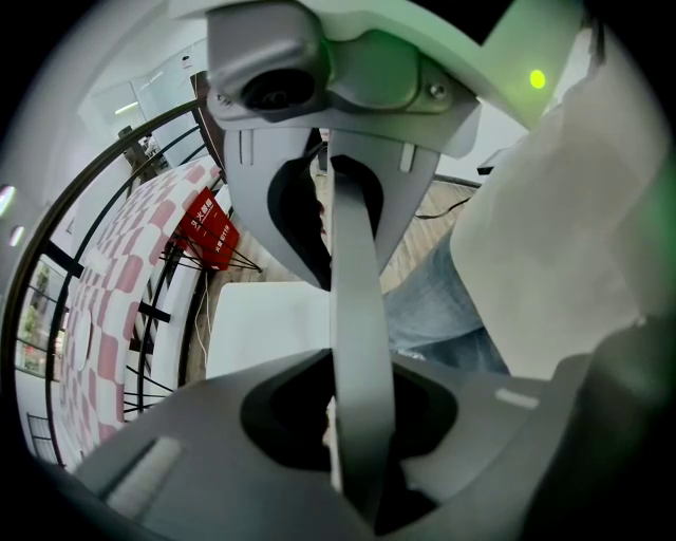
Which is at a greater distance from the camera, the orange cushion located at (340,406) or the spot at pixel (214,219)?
Not in frame.
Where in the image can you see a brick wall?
Not visible.
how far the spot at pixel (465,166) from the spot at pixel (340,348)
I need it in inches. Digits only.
96
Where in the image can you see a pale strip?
(358,318)
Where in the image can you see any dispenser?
Dispenser not found.
